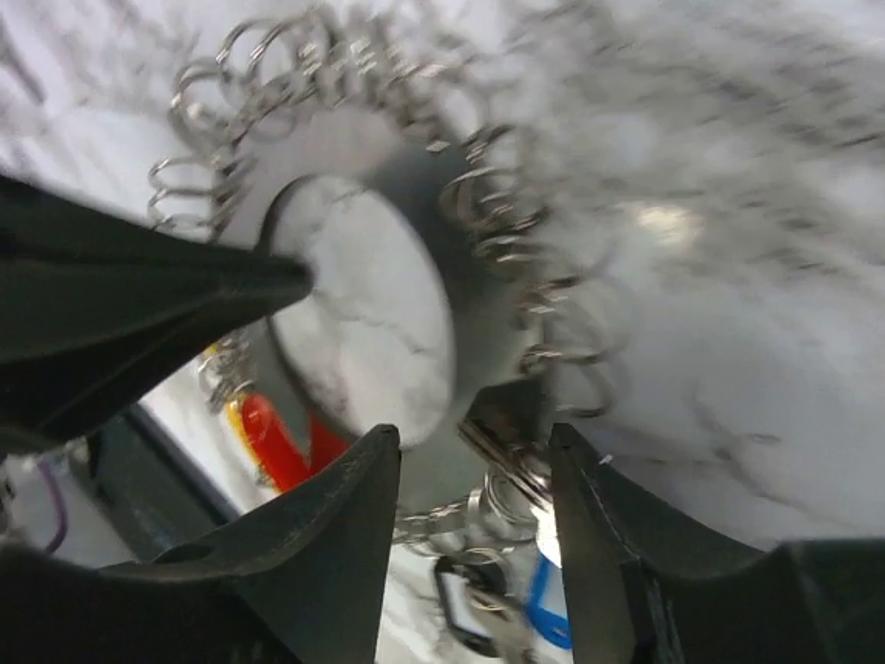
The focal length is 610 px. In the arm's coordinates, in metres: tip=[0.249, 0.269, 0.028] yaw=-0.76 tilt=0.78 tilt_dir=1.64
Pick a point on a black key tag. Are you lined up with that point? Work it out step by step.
Black key tag: at (451, 572)
Where the gripper would land if lowered straight down: (504, 418)
Offset right in the picture ≈ -0.023 m
Offset up in the picture ≈ -0.063 m
Picture right, in the arm's axes = (cos(yaw), sin(yaw)) = (cos(-0.76), sin(-0.76)) = (0.725, -0.689)
Picture up, in the arm's axes = (-sin(yaw), cos(yaw)) = (0.689, 0.725)
Move = offset right · picture right + offset up · picture up = -0.023 · (0.725, -0.689) + (-0.063) · (0.689, 0.725) = (-0.060, -0.030) m
Target = tip + move = (0.249, 0.269) + (-0.060, -0.030) = (0.189, 0.239) m
Length of the move = √((-0.060)² + (-0.030)²) = 0.067 m
Lined up (within 0.02 m)? 0.067 ≥ 0.02, so no
